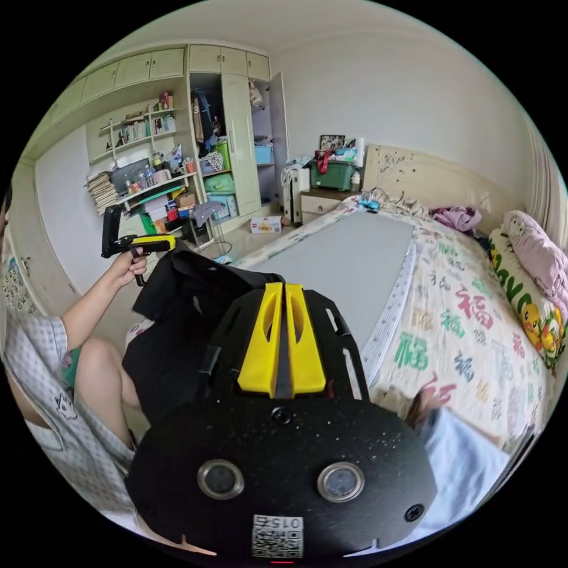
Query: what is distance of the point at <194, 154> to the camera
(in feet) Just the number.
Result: 6.4
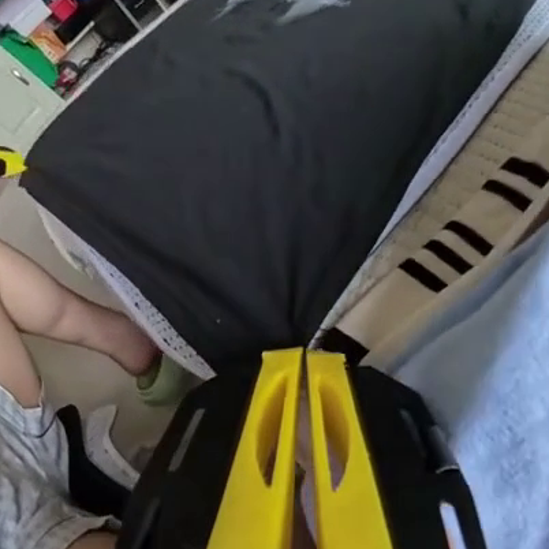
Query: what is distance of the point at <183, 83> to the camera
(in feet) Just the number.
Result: 1.8
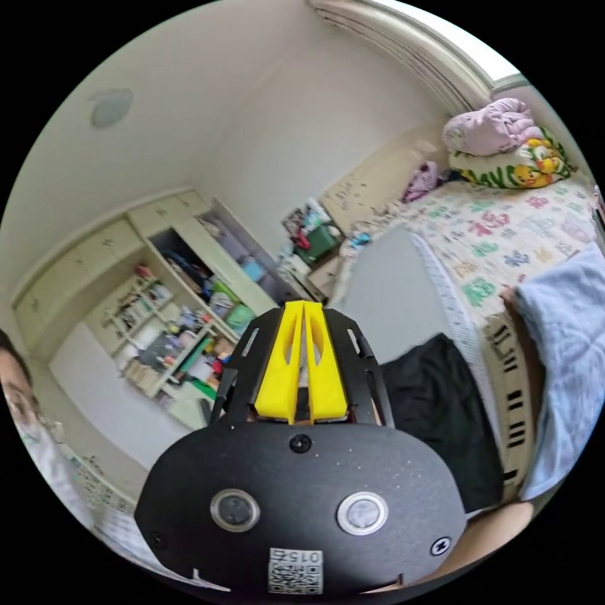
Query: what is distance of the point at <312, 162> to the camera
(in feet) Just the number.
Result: 8.1
